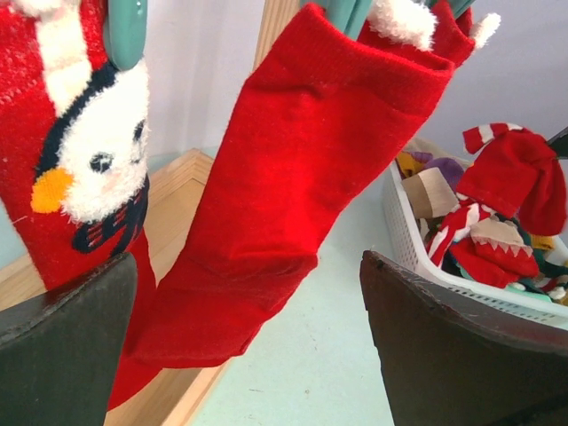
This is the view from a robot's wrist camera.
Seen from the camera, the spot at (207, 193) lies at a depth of 5.5 inches.
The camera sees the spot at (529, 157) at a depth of 19.3 inches.
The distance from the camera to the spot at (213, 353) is 9.2 inches.
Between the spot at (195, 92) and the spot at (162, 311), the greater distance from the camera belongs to the spot at (195, 92).
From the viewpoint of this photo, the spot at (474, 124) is 31.4 inches away.
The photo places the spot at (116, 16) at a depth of 3.3 inches.
